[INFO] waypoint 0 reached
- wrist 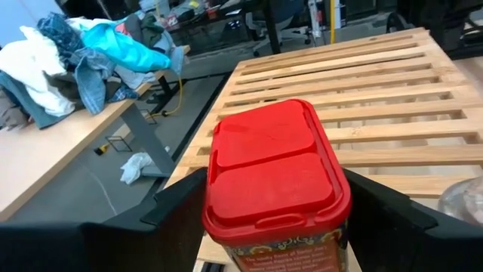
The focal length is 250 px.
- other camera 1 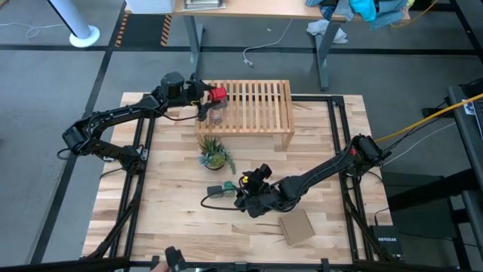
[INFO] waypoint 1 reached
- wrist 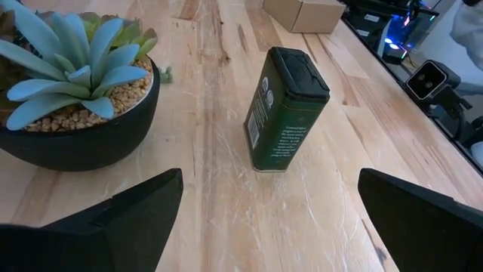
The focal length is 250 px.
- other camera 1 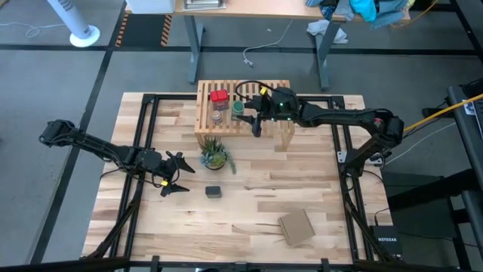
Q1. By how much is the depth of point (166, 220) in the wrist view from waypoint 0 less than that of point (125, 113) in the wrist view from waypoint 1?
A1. 73 mm

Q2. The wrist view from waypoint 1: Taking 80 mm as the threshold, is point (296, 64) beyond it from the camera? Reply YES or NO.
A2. YES

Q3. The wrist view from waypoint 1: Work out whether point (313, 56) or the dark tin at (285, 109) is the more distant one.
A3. point (313, 56)

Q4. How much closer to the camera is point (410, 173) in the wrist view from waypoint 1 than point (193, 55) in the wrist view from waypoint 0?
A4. 3492 mm

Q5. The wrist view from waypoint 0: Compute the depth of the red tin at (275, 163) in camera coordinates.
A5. 90 mm

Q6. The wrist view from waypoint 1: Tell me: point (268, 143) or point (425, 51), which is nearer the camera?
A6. point (268, 143)

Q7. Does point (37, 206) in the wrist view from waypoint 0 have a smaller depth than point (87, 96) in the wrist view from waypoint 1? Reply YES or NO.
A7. NO

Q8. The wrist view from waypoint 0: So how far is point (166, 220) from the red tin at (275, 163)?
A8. 43 mm

